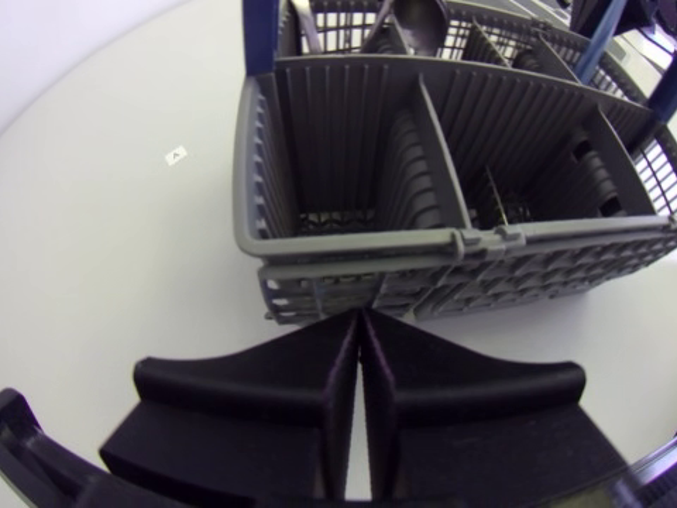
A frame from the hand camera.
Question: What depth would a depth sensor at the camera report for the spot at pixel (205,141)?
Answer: 24 cm

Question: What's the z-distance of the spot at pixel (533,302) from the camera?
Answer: 18 cm

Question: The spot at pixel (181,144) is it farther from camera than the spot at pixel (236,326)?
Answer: Yes

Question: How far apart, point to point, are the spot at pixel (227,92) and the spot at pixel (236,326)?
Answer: 21 cm

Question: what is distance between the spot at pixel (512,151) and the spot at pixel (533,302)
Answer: 10 cm

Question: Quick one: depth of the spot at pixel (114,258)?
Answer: 19 cm

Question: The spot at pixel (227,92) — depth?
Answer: 26 cm

